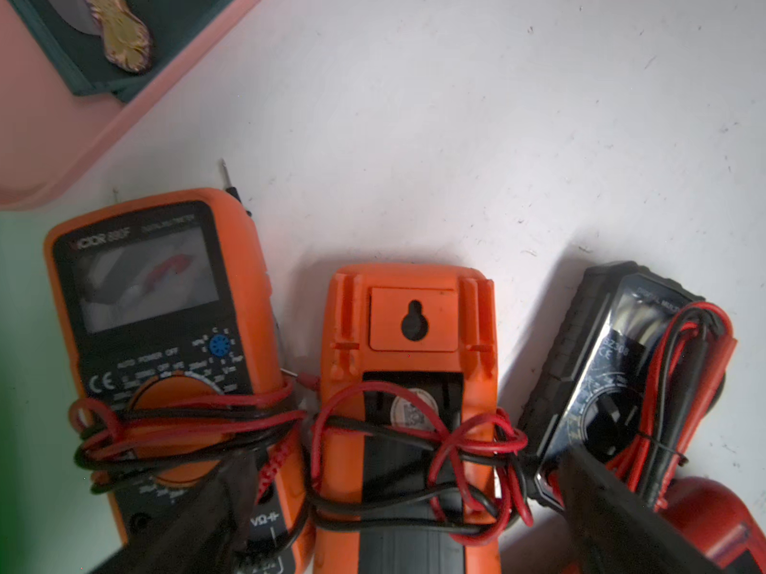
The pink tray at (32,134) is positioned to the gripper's left.
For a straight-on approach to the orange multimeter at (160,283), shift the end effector four inches left and one inch up.
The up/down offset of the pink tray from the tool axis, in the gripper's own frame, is three inches up.
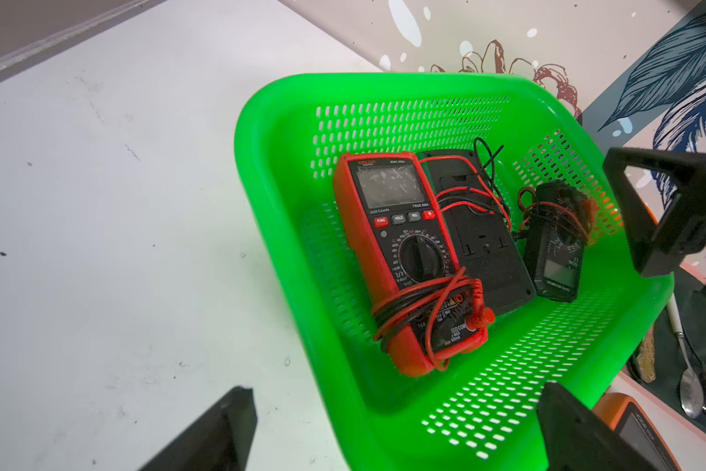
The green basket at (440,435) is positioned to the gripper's right.
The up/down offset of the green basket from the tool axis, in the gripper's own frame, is four inches down.
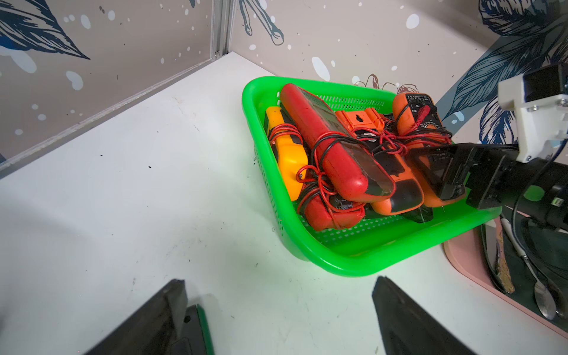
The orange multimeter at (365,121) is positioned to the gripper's right.
